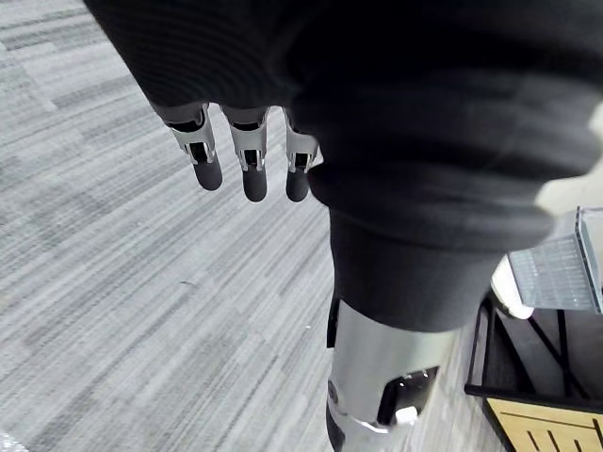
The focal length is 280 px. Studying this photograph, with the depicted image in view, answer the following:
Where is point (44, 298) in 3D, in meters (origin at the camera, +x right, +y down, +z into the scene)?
(-0.418, 0.100, 0.455)

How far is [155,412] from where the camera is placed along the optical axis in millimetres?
522

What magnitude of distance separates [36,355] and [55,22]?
61.6 centimetres

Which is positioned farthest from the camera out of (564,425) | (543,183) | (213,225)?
(564,425)

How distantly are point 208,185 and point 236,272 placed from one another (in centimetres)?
52.4

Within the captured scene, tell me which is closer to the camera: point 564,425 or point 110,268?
point 110,268

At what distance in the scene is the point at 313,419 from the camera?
2.473ft

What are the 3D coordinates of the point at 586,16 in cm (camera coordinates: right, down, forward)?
(4.5, -3.5, 4.4)

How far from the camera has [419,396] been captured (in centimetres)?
7.9

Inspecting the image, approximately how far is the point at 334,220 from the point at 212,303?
627 mm

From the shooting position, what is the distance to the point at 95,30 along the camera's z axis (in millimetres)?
598

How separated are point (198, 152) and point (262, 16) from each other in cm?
11.7

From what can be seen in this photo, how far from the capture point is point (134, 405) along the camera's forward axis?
50.3cm

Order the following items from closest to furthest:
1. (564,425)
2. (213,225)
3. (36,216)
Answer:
(36,216), (213,225), (564,425)

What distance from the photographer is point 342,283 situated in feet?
0.239

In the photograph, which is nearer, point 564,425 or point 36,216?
point 36,216

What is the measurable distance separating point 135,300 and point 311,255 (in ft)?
1.570

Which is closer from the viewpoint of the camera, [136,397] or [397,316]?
[397,316]

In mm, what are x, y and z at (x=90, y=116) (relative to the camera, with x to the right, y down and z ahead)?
(-422, -233, 559)

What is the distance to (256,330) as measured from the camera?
0.696 m

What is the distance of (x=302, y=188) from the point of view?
0.180 m

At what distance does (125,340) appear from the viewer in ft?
1.692

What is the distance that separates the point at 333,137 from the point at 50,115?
2.256ft
